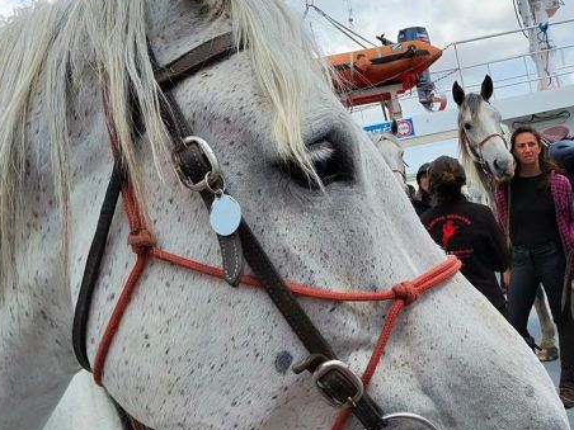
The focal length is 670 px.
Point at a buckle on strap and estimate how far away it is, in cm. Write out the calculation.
Pixel: (333, 381)
Edges: (302, 359), (361, 398)
Size in pixels = √((361 − 302)² + (398 − 359)²) = 71 px
Real size ≈ 5.6 cm
Distance = focal length × real size / size in pixels = 670 × 5.6 / 71 = 52.8 cm
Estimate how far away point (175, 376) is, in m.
0.544
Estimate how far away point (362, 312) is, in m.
0.547
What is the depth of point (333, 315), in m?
0.543
